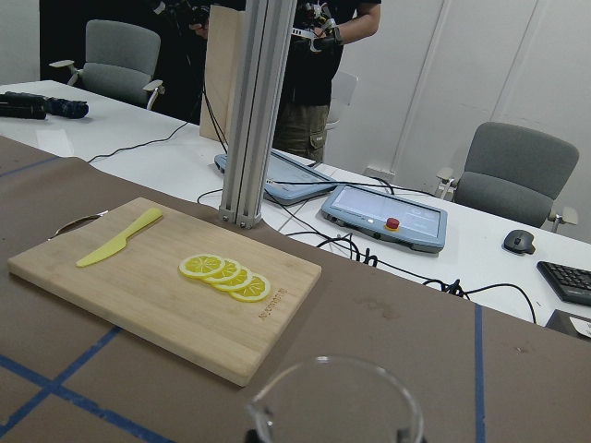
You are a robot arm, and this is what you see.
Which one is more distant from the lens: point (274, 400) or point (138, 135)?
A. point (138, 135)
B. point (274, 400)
A.
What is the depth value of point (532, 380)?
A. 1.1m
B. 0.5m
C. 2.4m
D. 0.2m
B.
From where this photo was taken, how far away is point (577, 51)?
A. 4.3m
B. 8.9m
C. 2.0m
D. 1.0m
C.
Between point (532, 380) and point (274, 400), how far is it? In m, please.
0.4m
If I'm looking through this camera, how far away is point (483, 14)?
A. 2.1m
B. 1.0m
A.
